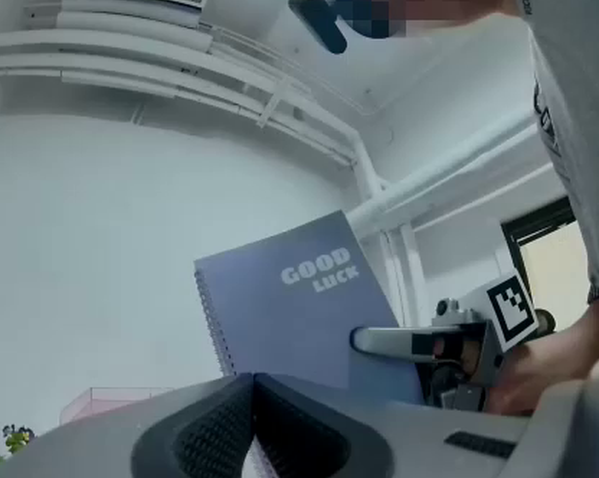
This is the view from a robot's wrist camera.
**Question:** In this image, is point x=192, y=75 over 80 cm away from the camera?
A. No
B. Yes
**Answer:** B. Yes

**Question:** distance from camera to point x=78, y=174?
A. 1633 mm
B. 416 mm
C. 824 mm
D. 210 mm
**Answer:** C. 824 mm

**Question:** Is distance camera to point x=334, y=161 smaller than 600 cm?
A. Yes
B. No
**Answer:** A. Yes

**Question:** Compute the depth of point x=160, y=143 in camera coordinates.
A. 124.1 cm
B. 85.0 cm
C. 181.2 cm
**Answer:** A. 124.1 cm

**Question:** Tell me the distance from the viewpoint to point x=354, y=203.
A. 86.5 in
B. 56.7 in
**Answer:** A. 86.5 in

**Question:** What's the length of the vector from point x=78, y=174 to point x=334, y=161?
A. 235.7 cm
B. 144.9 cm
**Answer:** A. 235.7 cm

